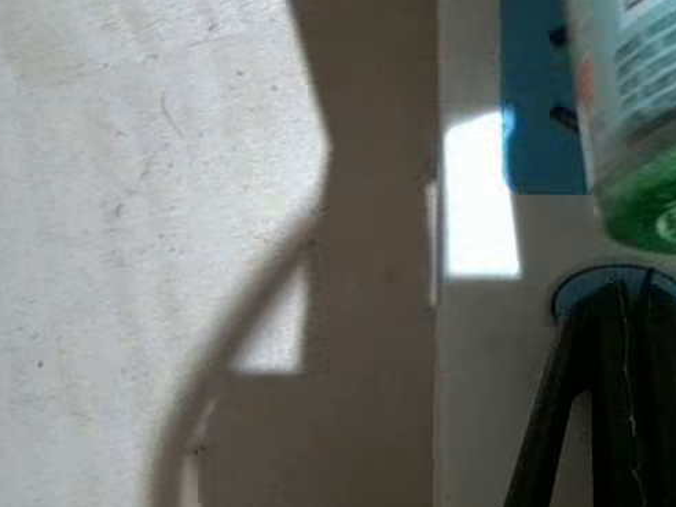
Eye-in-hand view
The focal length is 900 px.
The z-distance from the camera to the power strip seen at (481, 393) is 155 millimeters.
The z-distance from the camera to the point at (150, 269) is 171 millimeters.
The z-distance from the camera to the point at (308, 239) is 168 millimeters.
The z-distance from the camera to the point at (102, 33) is 176 millimeters.
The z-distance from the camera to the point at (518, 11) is 158 millimeters.
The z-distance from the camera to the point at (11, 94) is 176 millimeters.
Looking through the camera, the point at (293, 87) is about 171 millimeters away.
